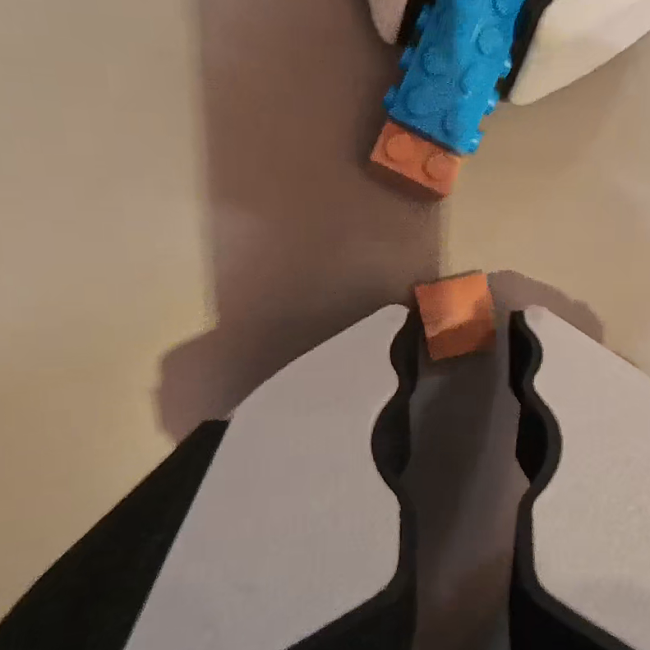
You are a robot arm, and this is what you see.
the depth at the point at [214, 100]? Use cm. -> Approximately 14.3 cm.
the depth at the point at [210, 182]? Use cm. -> Approximately 14.5 cm.
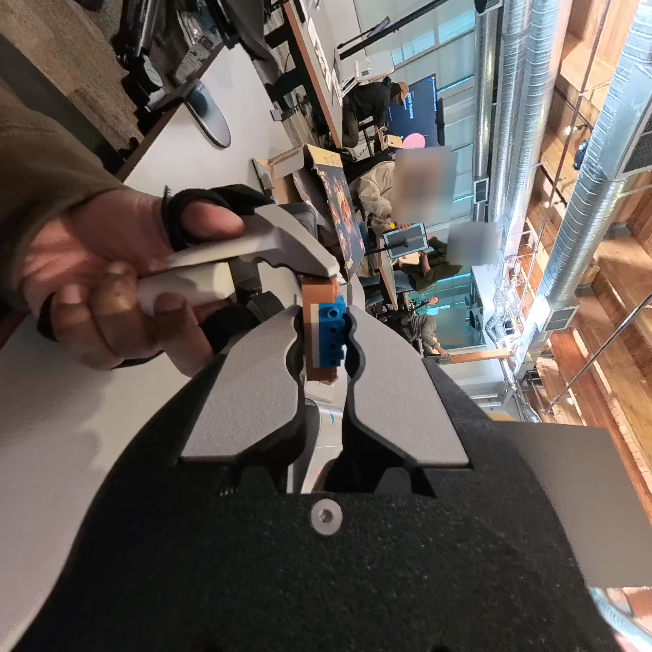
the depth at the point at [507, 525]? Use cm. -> Approximately 5.3 cm.
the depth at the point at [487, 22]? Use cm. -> Approximately 457.7 cm.
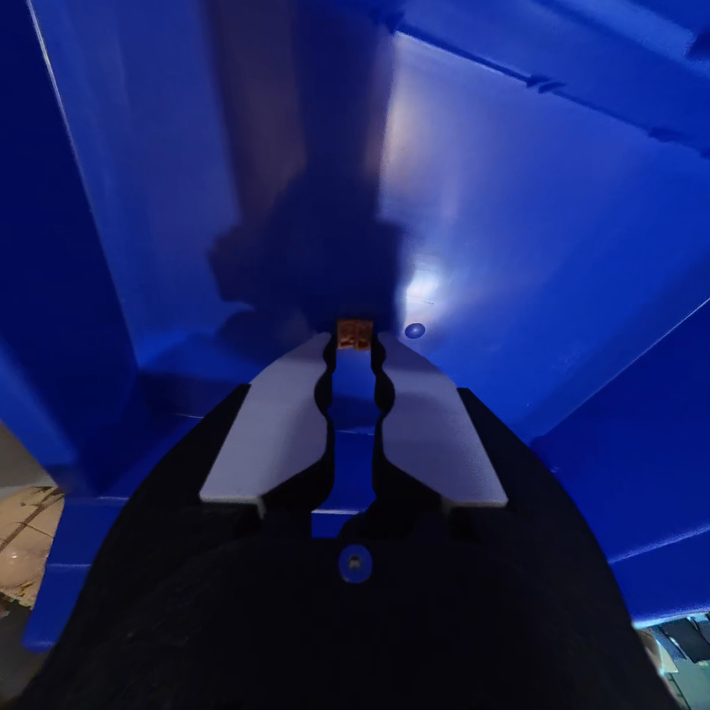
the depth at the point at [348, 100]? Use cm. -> Approximately 8.7 cm.
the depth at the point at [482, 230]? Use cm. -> Approximately 11.6 cm.
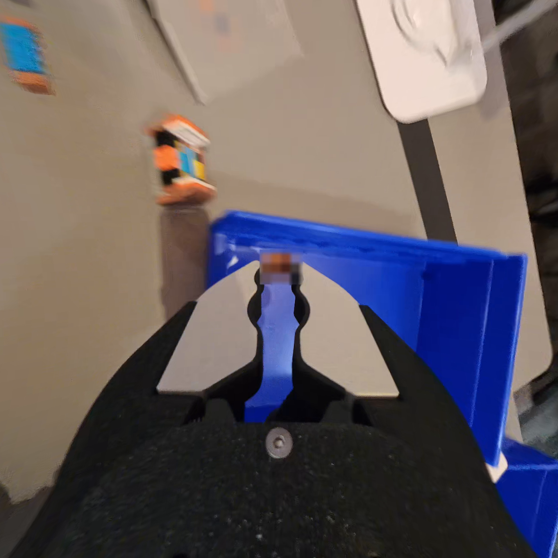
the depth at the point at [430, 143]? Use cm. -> Approximately 30.5 cm.
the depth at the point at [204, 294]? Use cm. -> Approximately 9.9 cm.
